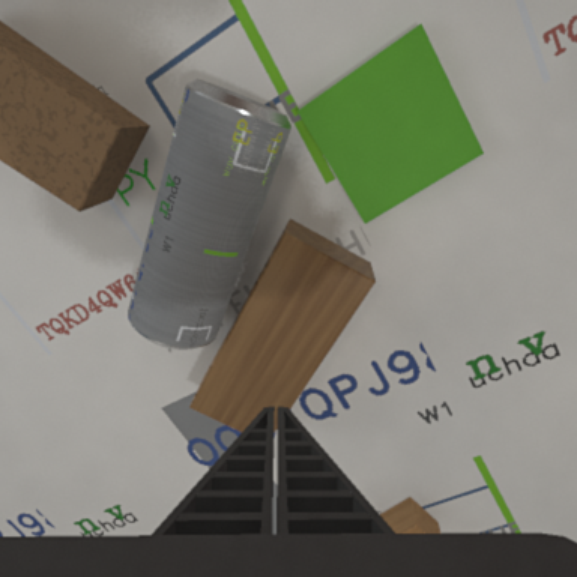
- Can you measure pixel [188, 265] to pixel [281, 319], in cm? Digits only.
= 6.1
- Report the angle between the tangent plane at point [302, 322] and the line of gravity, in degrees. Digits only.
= 90
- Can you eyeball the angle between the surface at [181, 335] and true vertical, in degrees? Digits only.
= 67
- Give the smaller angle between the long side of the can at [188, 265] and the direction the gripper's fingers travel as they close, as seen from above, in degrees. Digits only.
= 70
